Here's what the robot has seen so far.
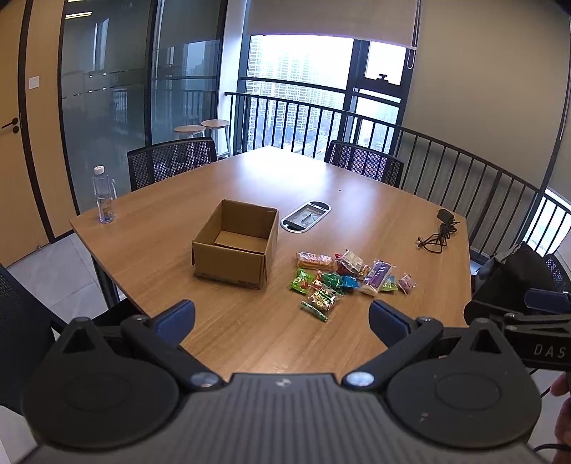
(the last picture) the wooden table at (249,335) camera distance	47.6 cm
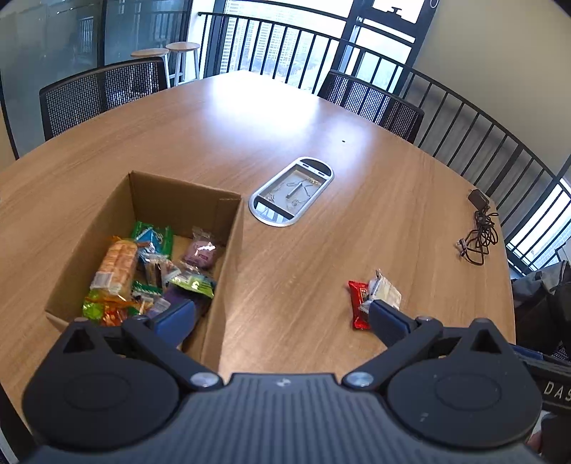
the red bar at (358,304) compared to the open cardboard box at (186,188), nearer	the open cardboard box
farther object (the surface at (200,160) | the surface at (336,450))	the surface at (200,160)
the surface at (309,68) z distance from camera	161.0 cm
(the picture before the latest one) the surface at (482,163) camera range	147.7 cm
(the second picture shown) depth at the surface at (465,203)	67.7 cm
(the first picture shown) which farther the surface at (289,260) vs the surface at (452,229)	the surface at (452,229)
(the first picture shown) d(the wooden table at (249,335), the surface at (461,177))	192.9 cm
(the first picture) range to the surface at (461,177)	162.3 cm
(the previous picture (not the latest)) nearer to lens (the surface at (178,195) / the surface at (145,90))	the surface at (178,195)
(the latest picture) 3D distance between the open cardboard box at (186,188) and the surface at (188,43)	214.1 cm
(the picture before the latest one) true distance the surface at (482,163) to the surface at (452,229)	109.1 cm
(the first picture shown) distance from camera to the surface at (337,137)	214.9 cm
